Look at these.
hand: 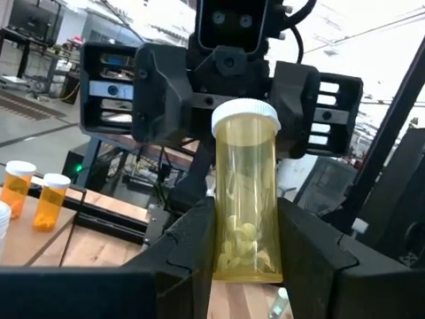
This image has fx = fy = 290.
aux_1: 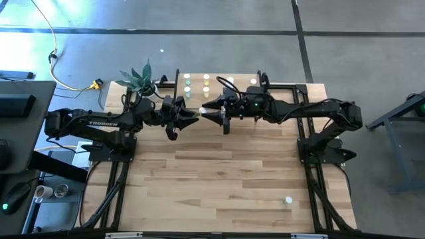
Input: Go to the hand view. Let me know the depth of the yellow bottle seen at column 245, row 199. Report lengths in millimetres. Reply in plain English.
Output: That's 97 mm.
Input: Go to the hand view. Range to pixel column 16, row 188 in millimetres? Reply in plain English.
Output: Roughly 317 mm.
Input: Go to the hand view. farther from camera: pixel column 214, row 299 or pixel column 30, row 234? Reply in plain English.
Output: Pixel column 214, row 299 sits farther back.
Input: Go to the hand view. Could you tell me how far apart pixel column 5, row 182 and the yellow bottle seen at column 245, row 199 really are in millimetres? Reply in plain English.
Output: About 317 mm.
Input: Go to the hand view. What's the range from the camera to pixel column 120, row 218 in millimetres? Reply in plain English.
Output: It's roughly 679 mm from the lens.
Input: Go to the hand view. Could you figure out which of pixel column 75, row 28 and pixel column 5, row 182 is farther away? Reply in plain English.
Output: Pixel column 75, row 28, by depth.
